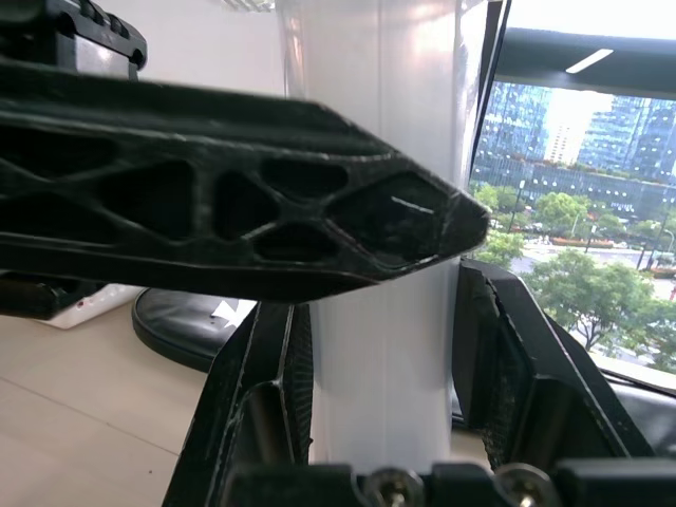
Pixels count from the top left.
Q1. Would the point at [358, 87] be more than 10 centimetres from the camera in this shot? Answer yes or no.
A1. no

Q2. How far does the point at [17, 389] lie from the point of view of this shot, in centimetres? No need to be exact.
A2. I'd estimate 30 centimetres.

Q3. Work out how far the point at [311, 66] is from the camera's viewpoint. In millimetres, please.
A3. Estimated at 69 millimetres.

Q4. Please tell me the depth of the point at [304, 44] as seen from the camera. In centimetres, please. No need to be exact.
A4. Roughly 7 centimetres.

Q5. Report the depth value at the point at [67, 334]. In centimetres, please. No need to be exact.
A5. That's 37 centimetres.

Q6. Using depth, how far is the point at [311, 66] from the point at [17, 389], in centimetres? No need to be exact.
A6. 34 centimetres or so.

